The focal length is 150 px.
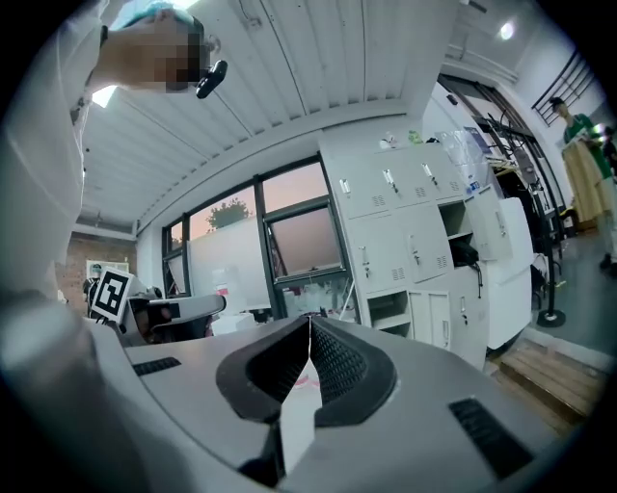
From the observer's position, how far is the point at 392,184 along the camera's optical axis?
0.80 metres

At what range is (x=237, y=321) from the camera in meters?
1.05

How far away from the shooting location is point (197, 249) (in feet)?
6.66

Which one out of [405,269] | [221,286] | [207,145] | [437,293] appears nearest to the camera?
[437,293]

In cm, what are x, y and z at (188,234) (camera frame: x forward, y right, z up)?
(213.2, -216.3, 20.1)

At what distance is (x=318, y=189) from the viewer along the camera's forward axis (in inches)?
67.69

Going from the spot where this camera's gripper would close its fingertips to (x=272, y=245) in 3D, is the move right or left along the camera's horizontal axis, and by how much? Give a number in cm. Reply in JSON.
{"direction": "left", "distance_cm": 46.0}

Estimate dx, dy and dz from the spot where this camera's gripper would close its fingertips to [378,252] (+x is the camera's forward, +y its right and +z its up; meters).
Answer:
(0.680, 0.393, 0.013)

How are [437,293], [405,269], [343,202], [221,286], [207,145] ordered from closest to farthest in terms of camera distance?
1. [437,293]
2. [405,269]
3. [343,202]
4. [221,286]
5. [207,145]

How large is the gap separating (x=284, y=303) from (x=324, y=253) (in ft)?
2.64

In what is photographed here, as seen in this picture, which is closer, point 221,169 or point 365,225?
point 365,225

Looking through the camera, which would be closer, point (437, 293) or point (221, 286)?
point (437, 293)

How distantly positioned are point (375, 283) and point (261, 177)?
193.8 centimetres

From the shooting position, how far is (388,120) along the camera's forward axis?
128.8 cm

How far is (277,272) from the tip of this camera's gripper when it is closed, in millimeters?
1636

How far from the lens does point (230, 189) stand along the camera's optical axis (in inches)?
77.76

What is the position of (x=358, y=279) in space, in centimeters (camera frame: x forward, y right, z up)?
(79.6, 27.0, -19.4)

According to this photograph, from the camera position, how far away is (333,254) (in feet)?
5.35

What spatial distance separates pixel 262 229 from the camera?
1.69 meters

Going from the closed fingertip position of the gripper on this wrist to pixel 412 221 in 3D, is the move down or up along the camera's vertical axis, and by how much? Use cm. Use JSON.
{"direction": "up", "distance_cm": 19.5}

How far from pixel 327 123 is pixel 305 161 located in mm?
554

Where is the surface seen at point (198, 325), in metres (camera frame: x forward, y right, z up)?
(0.169, -0.168, -0.120)

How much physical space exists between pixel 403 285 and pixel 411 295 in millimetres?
74

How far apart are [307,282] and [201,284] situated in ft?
5.76

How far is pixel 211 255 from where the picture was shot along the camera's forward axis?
1.93 metres

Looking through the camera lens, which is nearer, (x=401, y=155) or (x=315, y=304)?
(x=401, y=155)

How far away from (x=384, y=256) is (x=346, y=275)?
29.02 inches
